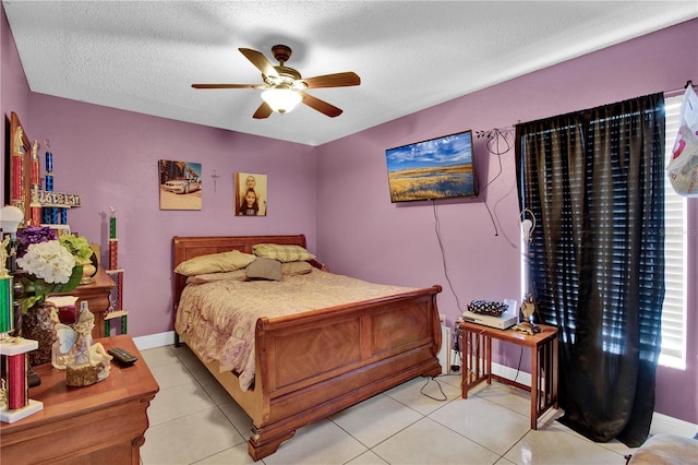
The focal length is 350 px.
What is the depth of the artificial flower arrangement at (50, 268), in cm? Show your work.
Edges: (22, 282), (92, 249)
True span: about 24.3 cm
Span in pixels = sqrt((92 - 22)^2 + (282 - 249)^2) = 77 px
Depth = focal length * true span / span in pixels = 350 * 24.3 / 77 = 110.5 cm
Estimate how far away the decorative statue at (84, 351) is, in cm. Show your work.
Edges: (82, 301), (102, 381)
True span: about 27.6 cm
Span in pixels = sqrt((102 - 82)^2 + (381 - 301)^2) = 82 px
Depth = focal length * true span / span in pixels = 350 * 27.6 / 82 = 117.8 cm
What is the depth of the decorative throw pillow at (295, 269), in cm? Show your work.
Edges: (281, 270), (313, 267)
True span: about 38.0 cm
Span in pixels = sqrt((313 - 281)^2 + (270 - 267)^2) = 32 px
Depth = focal length * true span / span in pixels = 350 * 38.0 / 32 = 415.6 cm
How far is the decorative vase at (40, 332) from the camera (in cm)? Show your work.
Edges: (38, 302), (42, 364)
True span: about 21.9 cm
Span in pixels = sqrt((42 - 38)^2 + (364 - 302)^2) = 62 px
Depth = focal length * true span / span in pixels = 350 * 21.9 / 62 = 123.6 cm
